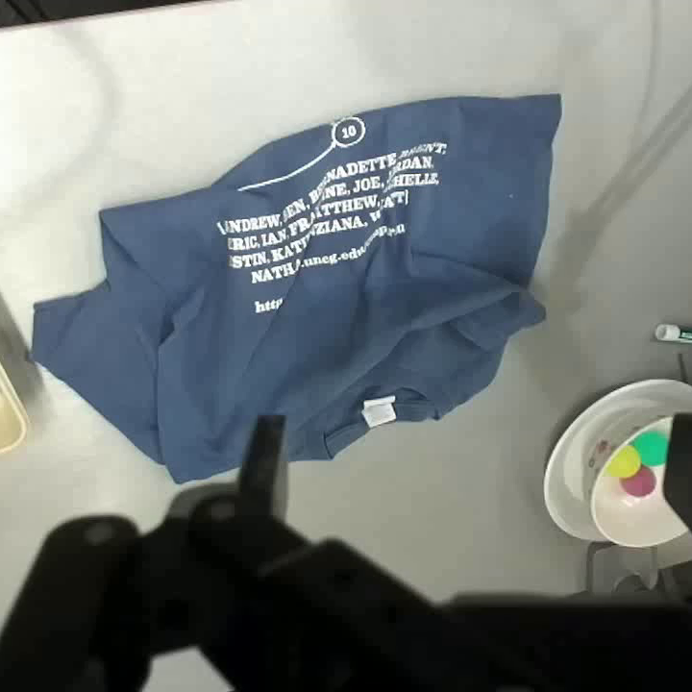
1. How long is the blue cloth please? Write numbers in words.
Forty-nine centimetres.
